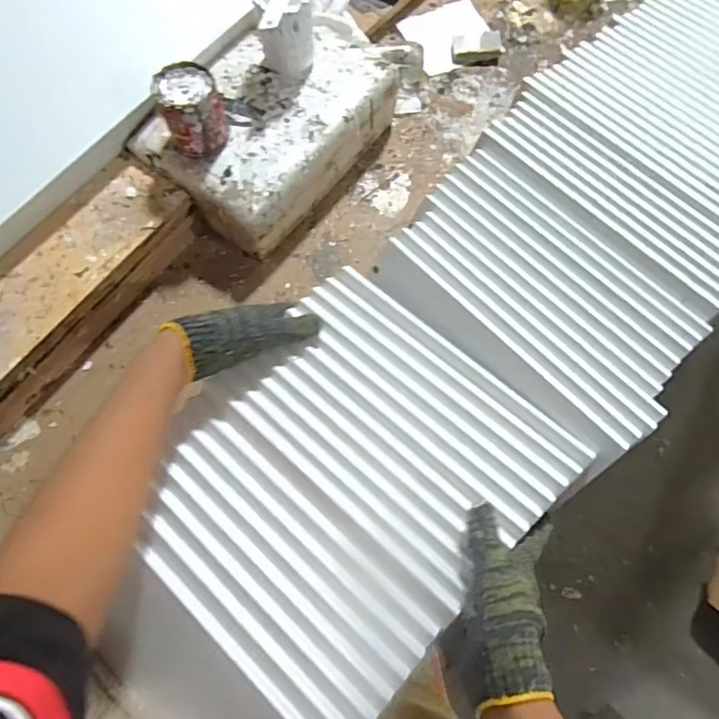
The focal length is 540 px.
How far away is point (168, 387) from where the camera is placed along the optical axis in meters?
0.437

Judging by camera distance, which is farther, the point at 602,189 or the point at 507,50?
the point at 507,50

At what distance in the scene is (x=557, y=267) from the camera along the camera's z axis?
55.4 centimetres

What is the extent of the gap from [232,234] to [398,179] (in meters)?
0.240

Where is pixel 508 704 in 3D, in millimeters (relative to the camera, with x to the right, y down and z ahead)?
(100, 231, 373)

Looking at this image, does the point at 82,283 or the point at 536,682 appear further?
the point at 82,283

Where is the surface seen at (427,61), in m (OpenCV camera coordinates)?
(0.100, -0.444, 0.792)

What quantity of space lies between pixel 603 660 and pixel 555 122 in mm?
1185

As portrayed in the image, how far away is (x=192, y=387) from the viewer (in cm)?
50.5

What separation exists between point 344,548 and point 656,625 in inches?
44.45

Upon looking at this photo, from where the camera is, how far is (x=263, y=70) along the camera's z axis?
0.656 meters

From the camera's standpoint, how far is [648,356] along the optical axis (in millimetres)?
510

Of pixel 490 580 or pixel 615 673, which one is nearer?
pixel 490 580

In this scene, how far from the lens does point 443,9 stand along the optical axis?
838 mm

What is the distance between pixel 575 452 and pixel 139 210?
20.70 inches

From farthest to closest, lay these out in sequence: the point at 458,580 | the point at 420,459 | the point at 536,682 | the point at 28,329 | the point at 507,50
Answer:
the point at 507,50
the point at 28,329
the point at 420,459
the point at 458,580
the point at 536,682

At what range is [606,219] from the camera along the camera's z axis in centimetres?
56.4

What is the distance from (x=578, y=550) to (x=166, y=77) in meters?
1.294

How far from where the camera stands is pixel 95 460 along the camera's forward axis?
37.5cm

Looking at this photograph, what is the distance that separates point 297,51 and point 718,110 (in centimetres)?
48.6

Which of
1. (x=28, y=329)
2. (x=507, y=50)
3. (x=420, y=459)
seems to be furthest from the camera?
(x=507, y=50)

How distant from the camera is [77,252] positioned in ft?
1.932

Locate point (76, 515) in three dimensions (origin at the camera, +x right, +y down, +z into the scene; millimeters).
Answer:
(-188, 103, 358)
